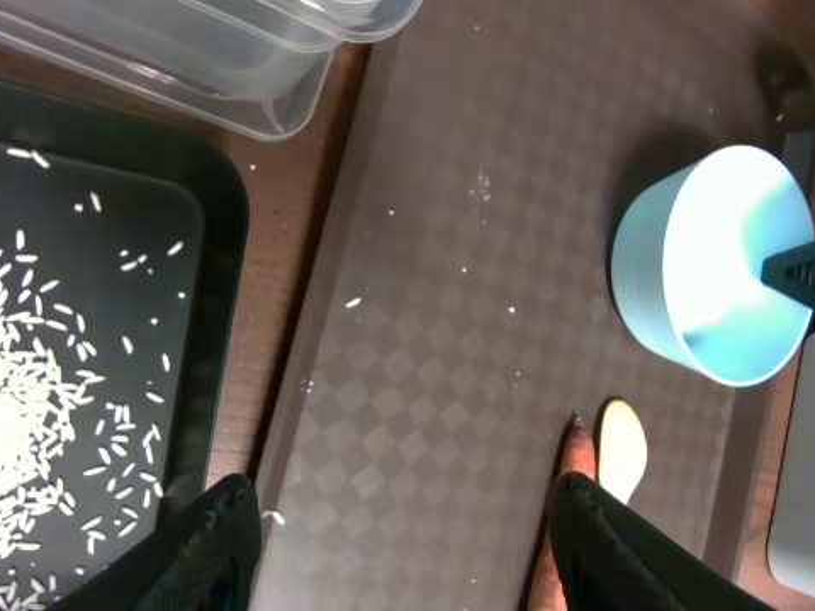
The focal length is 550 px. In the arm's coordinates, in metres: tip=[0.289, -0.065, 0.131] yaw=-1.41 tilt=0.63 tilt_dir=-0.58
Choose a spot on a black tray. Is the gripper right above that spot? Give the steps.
Black tray: pixel (107, 143)
Going straight down, the gripper lands at: (244, 386)
Gap right in the image ≈ -0.049 m
Gap up in the image ≈ 0.086 m
Image right, in the arm's axes = (cos(yaw), sin(yaw)) = (cos(-1.41), sin(-1.41)) = (0.160, -0.987)
Image up, in the arm's axes = (-sin(yaw), cos(yaw)) = (0.987, 0.160)
Move = gap right × image right + gap up × image up = -0.049 × (0.160, -0.987) + 0.086 × (0.987, 0.160) = (0.077, 0.062) m
Goal = tip + move = (0.289, -0.065) + (0.077, 0.062) = (0.366, -0.003) m
Length of the move = √(0.077² + 0.062²) = 0.099 m
Lined up (within 0.02 m)? 0.099 ≥ 0.02, so no
